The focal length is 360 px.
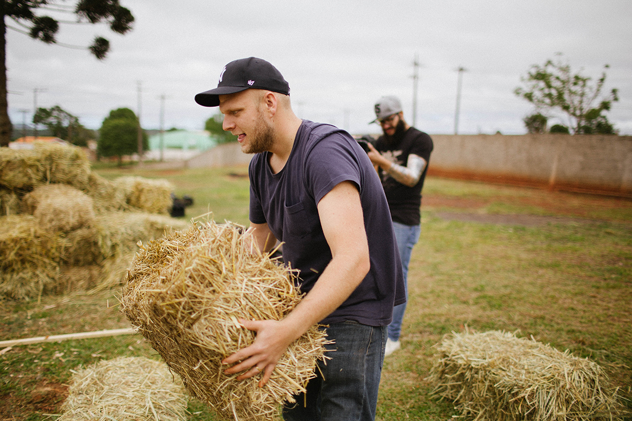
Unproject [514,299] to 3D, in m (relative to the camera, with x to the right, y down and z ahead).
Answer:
(2.84, 1.28, 5.16)

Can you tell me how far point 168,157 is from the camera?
59.8 meters

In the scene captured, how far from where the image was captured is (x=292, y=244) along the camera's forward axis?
68.1 inches

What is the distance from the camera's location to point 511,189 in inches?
675

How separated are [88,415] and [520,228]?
9.87 metres

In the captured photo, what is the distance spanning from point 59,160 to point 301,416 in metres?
6.21

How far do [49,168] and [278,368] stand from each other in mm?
6388

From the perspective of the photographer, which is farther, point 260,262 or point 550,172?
point 550,172

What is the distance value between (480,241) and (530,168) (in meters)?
12.0

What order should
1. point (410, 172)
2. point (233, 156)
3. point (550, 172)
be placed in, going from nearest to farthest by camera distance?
point (410, 172) → point (550, 172) → point (233, 156)

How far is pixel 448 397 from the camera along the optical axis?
3.19m

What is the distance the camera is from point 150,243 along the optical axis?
1.82 meters

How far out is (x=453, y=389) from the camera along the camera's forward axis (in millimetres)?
3168

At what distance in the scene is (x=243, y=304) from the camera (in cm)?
138

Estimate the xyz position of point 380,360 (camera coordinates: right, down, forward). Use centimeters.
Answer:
(31, 73, 175)

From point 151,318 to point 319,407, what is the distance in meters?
0.97

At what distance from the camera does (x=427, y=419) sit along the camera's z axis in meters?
2.95

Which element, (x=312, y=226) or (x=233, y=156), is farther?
(x=233, y=156)

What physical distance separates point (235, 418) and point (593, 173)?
1856cm

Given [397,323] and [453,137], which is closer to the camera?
[397,323]

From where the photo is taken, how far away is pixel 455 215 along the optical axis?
11.3 meters

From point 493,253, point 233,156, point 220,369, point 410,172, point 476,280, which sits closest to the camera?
point 220,369

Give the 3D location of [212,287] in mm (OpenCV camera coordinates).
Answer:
(-394, 297, 1379)
